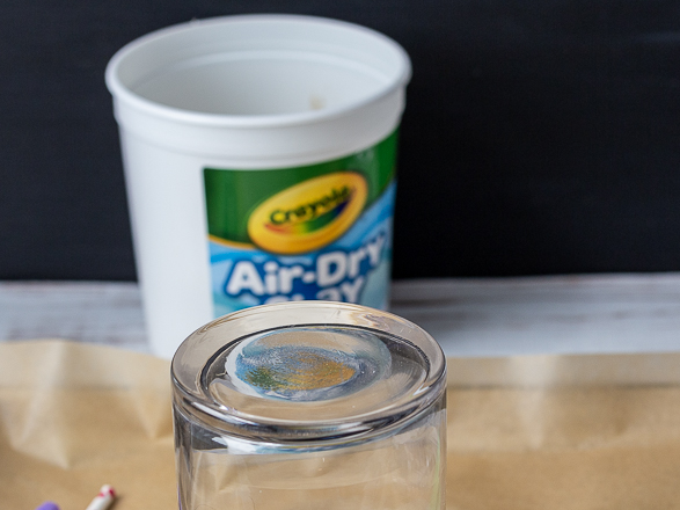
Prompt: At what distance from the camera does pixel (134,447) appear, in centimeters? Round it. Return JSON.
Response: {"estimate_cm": 71}

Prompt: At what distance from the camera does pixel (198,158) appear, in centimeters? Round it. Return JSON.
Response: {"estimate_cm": 70}

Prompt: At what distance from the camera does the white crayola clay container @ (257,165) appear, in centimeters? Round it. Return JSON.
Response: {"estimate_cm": 69}

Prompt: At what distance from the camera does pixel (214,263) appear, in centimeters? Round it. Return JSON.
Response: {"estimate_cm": 73}

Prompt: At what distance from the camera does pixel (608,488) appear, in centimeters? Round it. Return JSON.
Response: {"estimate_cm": 68}

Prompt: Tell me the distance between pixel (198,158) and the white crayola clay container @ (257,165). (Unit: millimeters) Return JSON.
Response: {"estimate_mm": 24}

